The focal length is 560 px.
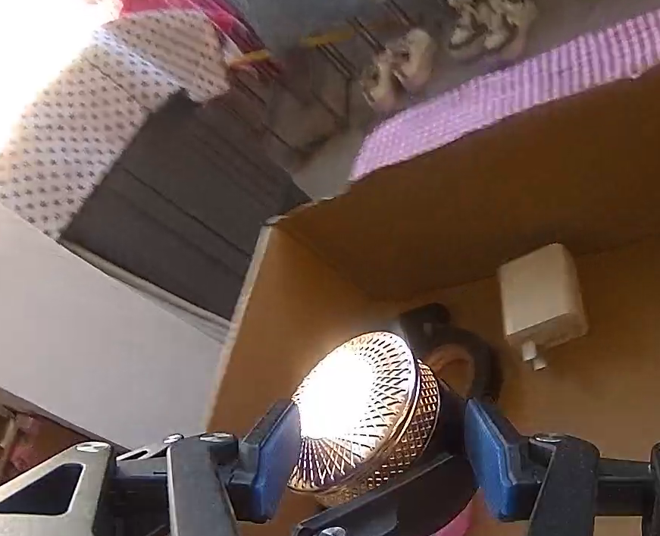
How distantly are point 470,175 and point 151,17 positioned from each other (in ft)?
3.790

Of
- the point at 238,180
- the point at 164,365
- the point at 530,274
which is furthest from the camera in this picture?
the point at 238,180

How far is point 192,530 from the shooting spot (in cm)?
6.8

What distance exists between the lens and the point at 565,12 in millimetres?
1193

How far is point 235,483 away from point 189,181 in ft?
3.841

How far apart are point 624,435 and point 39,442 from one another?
101.0cm

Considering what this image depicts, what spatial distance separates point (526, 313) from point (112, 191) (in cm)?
97.9

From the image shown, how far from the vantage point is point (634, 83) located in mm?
193

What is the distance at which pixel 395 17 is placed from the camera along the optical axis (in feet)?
5.024

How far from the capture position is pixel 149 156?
1.139 m

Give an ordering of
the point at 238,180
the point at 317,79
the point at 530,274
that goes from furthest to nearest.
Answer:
the point at 317,79, the point at 238,180, the point at 530,274

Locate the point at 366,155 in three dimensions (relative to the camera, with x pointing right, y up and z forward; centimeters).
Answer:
(3.4, 11.0, 54.2)

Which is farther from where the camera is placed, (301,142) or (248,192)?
(301,142)

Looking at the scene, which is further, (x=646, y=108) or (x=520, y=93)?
(x=520, y=93)

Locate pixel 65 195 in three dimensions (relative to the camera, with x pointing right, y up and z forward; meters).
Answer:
(-0.506, 0.137, 0.990)

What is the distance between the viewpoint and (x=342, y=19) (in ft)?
5.122

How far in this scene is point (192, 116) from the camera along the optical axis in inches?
48.37

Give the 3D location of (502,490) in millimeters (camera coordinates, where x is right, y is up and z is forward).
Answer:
(30, -40, 92)

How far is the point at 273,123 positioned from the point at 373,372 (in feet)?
5.335

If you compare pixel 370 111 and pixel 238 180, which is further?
pixel 370 111

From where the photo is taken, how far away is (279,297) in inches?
13.39

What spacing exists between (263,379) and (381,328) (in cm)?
9.6

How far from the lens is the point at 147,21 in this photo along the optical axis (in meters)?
1.161
